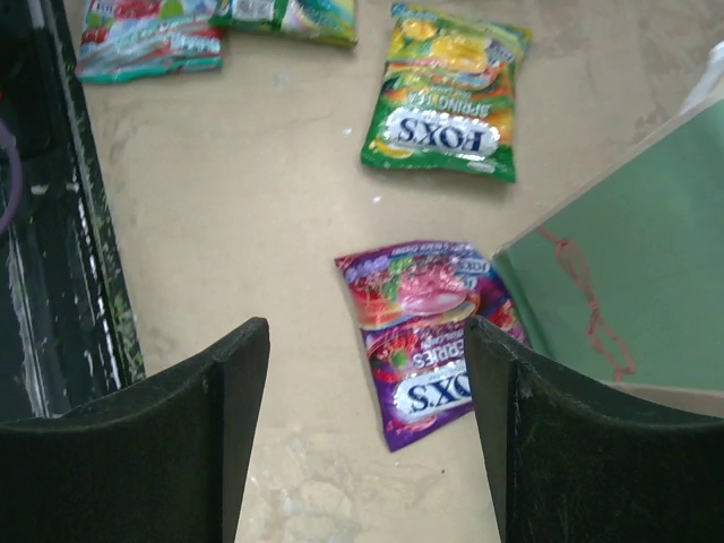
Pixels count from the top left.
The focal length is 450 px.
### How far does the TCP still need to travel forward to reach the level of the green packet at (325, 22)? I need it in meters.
About 0.354 meters

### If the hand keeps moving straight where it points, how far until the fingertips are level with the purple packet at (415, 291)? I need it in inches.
About 5.0 inches

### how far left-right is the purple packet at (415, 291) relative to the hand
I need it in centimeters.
3.7 centimeters right

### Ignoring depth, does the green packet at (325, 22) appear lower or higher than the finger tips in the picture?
Higher

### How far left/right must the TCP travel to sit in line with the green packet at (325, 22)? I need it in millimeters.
39 millimeters left

